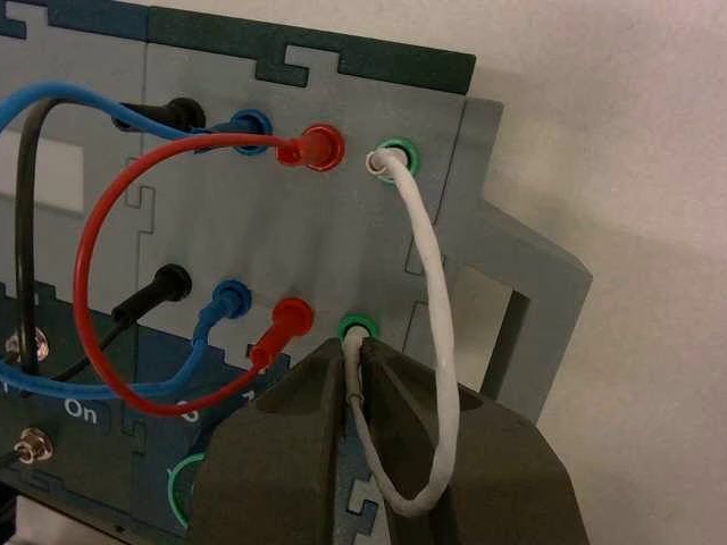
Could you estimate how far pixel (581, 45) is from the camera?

About 201 mm

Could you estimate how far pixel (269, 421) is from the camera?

About 82 mm

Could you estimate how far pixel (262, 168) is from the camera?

About 153 mm

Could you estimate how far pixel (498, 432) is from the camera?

About 81 mm

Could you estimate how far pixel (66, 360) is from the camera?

About 194 mm

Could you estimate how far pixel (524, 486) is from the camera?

About 71 mm

